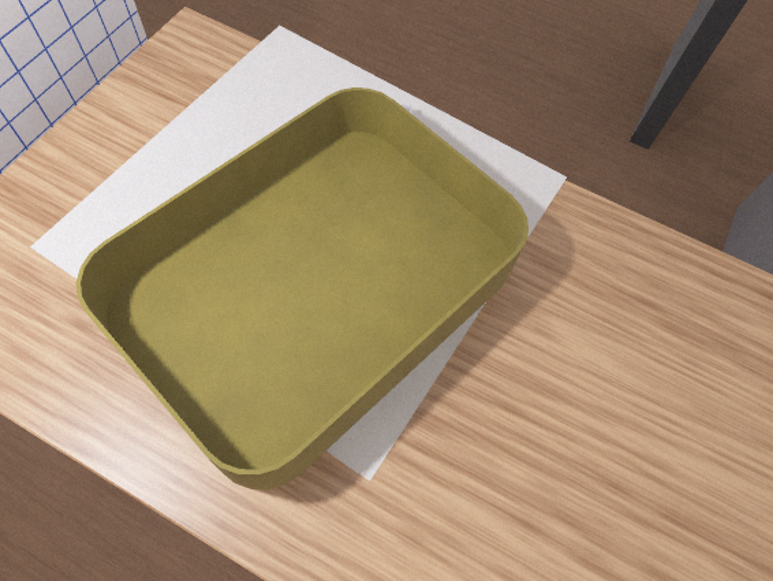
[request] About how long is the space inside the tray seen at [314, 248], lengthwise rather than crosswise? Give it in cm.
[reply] 39.2 cm
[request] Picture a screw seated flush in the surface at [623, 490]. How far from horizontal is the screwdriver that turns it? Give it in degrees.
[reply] 90 degrees
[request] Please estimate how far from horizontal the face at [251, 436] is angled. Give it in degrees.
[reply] 0 degrees
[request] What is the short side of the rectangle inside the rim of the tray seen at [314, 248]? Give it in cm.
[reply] 27.9 cm
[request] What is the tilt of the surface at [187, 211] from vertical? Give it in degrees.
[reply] 0 degrees
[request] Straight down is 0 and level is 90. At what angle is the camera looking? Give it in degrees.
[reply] 27 degrees
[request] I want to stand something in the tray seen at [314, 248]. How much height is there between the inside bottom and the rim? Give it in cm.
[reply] 7.0 cm
